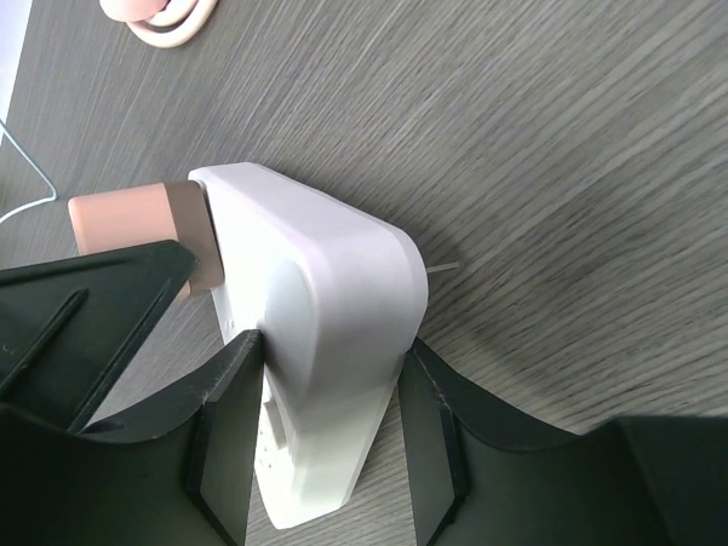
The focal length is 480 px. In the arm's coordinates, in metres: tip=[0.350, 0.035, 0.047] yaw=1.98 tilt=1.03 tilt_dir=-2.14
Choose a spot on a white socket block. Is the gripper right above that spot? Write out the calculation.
White socket block: at (325, 277)
Spot straight below the gripper: (333, 347)
Gap right in the picture ≈ 0.026 m
Gap up in the picture ≈ 0.024 m
Picture right, in the arm's axes = (cos(yaw), sin(yaw)) = (cos(1.98), sin(1.98)) = (-0.398, 0.917)
Picture up, in the arm's axes = (-sin(yaw), cos(yaw)) = (-0.917, -0.398)
Move = gap right · picture right + gap up · picture up = 0.026 · (-0.398, 0.917) + 0.024 · (-0.917, -0.398) = (-0.032, 0.014) m
New position = tip + move = (0.350, 0.035) + (-0.032, 0.014) = (0.318, 0.049) m
Length of the move = √((-0.032)² + 0.014²) = 0.035 m
Lined up (within 0.02 m)? 0.035 ≥ 0.02, so no
